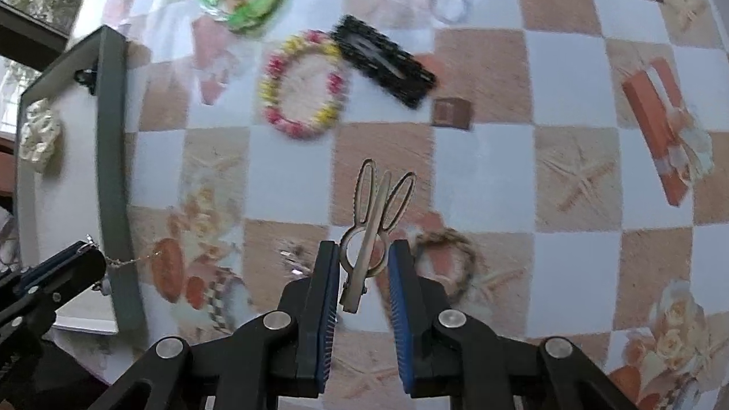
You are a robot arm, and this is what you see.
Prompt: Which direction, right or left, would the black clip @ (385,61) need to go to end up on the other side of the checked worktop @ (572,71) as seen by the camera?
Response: right

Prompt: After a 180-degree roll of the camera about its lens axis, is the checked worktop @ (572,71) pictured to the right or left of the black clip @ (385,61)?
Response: left

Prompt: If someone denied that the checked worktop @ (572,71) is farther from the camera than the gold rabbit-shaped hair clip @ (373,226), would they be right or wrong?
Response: wrong

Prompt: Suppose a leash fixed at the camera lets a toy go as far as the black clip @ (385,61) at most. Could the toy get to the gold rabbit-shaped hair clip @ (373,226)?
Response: yes

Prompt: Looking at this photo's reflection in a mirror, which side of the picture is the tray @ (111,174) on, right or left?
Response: right

